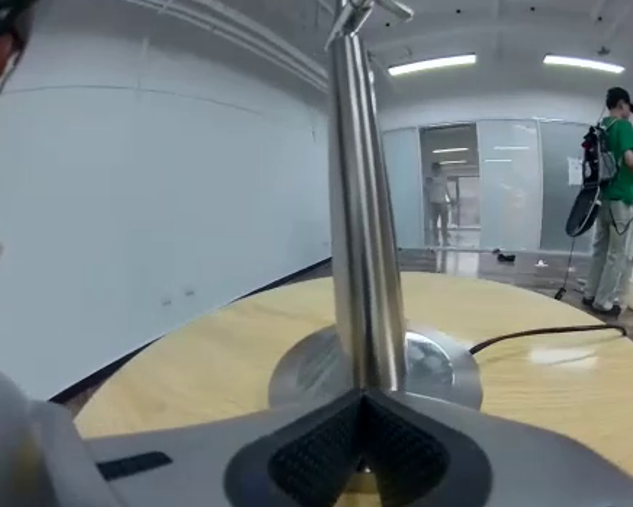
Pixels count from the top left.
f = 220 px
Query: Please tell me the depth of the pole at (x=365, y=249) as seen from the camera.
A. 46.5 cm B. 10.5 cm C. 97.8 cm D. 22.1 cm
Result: B. 10.5 cm
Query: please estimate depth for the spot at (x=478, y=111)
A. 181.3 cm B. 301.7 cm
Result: B. 301.7 cm
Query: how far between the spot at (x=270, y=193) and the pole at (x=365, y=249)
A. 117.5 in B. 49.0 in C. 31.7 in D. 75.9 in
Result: A. 117.5 in
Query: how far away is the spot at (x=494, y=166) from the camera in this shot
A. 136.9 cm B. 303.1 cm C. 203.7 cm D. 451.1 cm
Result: B. 303.1 cm
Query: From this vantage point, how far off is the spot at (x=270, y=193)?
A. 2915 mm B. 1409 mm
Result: A. 2915 mm
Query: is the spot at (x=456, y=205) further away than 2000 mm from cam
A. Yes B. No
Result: A. Yes
